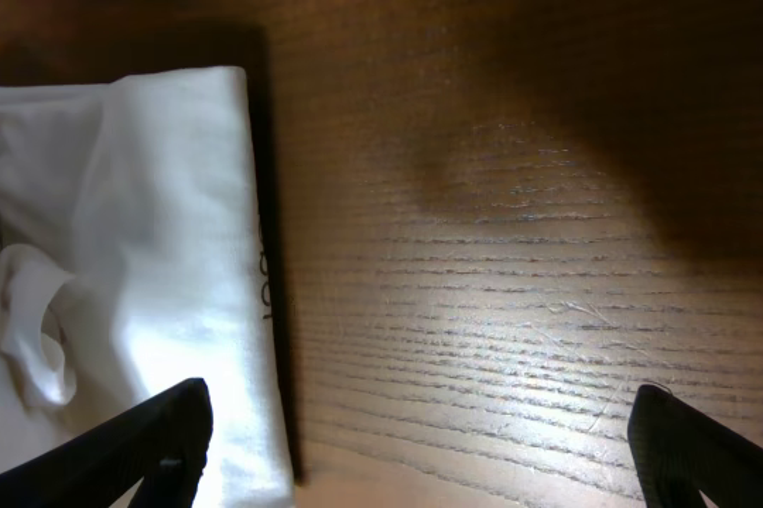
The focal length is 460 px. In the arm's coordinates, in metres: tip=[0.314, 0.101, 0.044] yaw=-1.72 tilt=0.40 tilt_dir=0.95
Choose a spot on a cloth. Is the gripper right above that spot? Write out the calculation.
Cloth: at (119, 309)
Spot straight below the gripper: (485, 321)
Offset right in the image ≈ -0.153 m
Offset up in the image ≈ -0.014 m (measured in the arm's xy plane; from this camera angle, the point appears above the landing spot)
Image right, in the arm's axes = (cos(yaw), sin(yaw)) = (cos(-1.72), sin(-1.72)) = (-0.149, -0.989)
Image up, in the arm's axes = (-sin(yaw), cos(yaw)) = (0.989, -0.149)
Move = offset right × image right + offset up × image up = -0.153 × (-0.149, -0.989) + (-0.014) × (0.989, -0.149) = (0.009, 0.153) m
Target = tip + move = (0.314, 0.101) + (0.009, 0.153) = (0.323, 0.254) m
Distance to move = √(0.009² + 0.153²) = 0.153 m
Lined up (within 0.02 m)? 0.153 ≥ 0.02, so no
